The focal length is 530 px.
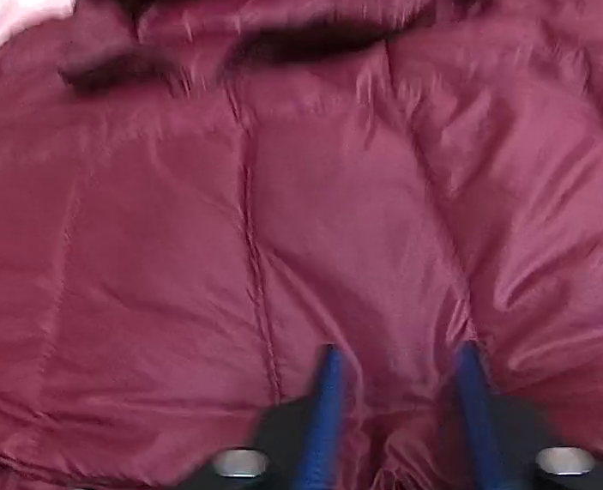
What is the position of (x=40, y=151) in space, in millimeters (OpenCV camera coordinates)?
(-129, -43, 234)

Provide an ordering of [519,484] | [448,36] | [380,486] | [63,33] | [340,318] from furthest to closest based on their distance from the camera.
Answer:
[63,33] > [448,36] > [340,318] > [380,486] > [519,484]

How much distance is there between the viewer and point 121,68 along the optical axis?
0.260 meters

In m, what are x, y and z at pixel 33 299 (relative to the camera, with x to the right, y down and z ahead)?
(-0.096, 0.019, 0.170)

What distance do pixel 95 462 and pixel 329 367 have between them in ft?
0.222

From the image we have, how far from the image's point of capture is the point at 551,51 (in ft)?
0.591

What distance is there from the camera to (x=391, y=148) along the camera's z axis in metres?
0.173

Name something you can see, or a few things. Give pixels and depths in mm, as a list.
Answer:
- maroon quilted jacket [312, 204]: 165 mm

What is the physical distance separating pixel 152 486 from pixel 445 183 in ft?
0.386

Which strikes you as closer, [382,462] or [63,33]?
[382,462]

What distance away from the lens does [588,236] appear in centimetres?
12.9

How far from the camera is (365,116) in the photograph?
18.8cm

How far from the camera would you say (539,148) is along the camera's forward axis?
153mm

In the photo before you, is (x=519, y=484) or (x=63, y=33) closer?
(x=519, y=484)

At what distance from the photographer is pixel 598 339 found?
110 mm

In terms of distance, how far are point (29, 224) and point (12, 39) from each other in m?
0.223

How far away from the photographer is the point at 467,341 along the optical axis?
118 mm

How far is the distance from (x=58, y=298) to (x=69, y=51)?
0.599 ft
